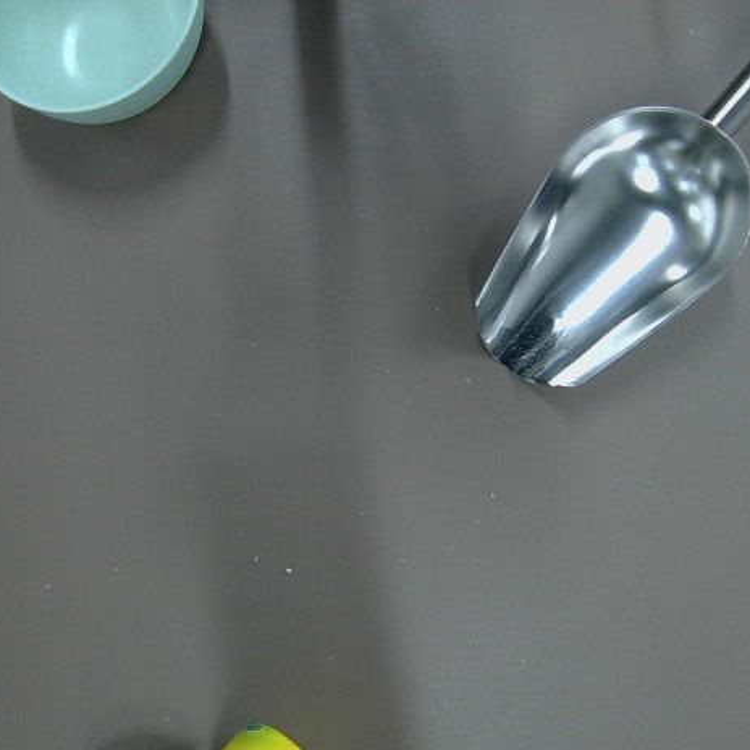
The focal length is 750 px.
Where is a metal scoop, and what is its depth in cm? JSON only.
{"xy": [642, 214], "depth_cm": 37.9}
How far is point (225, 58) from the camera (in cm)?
44.2
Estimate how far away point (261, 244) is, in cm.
43.0
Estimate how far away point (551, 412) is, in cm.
39.9
